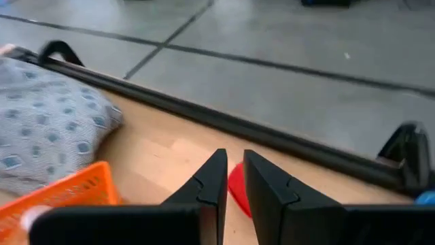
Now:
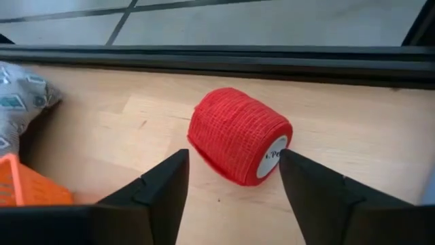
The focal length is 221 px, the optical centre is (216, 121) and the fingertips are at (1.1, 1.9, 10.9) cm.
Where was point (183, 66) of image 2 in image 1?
[221, 126]
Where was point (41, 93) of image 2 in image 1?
[117, 119]
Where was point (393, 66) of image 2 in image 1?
[367, 168]
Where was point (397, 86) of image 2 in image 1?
[369, 181]
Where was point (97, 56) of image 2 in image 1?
[154, 98]
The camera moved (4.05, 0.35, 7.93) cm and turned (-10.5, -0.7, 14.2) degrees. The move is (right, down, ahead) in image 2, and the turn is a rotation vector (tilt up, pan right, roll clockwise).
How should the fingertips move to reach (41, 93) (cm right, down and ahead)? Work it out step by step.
Same point in image 1: (117, 119)
Lens distortion: small
With the camera's turn undone = (117, 119) rotated by (10.5, 0.7, -14.2) degrees = (117, 103)
Shift in x = 117 − 41 = 76 px
Pixels from centre = 117 − 216 = -99 px
Depth = (focal length × move right − pixels from centre × move ahead) ÷ shift = (221 × 4.05 − (-99) × 7.93) ÷ 76 = (895.05 − (-785.07)) ÷ 76 = 1680.12 ÷ 76 = 22.1 cm
Right of the camera ≈ -17.7 cm
Down from the camera ≈ -2.8 cm
Offset = (right, down, depth) − fingertips = (-17.7, -2.8, 22.1) − (1.1, 1.9, 10.9) = (-18.8, -4.7, 11.2) cm
Between the fingers? no
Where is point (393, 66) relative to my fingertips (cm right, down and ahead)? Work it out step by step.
Same point in image 1: (367, 168)
Lens distortion: small
With the camera's turn undone = (367, 168) rotated by (10.5, 0.7, -14.2) degrees = (372, 89)
Shift in y = 89 − 66 = 23 px
Pixels from centre = 89 − 121 = -32 px
Depth = (focal length × move down − pixels from centre × move ahead) ÷ shift = (221 × 0.35 − (-32) × 7.93) ÷ 23 = (77.35 − (-253.76)) ÷ 23 = 331.11 ÷ 23 = 14.4 cm
Right of the camera ≈ 11.7 cm
Down from the camera ≈ -3.6 cm
Offset = (right, down, depth) − fingertips = (11.7, -3.6, 14.4) − (1.1, 1.9, 10.9) = (10.6, -5.5, 3.5) cm
Between the fingers? no
